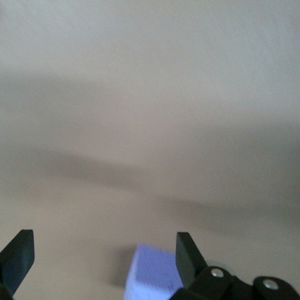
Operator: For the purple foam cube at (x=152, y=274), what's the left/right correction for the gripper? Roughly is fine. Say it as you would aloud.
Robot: Right forty-six millimetres
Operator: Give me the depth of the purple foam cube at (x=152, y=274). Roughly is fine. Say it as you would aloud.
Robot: Two hundred sixty-eight millimetres
